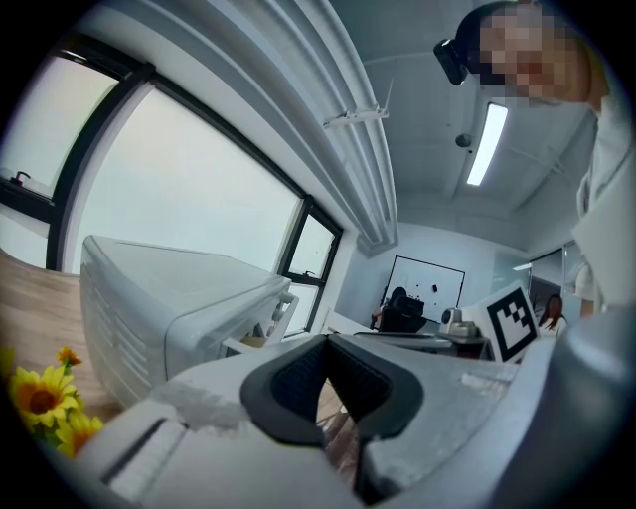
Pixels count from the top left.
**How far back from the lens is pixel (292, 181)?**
roughly 1.33 meters

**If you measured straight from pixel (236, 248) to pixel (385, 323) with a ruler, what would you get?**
roughly 1.72 meters

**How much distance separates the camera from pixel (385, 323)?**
roughly 1.58 meters

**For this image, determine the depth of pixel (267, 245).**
roughly 1.35 meters

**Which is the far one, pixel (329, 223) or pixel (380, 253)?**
pixel (380, 253)

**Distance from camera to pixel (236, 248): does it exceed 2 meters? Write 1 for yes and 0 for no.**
0

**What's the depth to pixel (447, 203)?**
roughly 2.31 meters

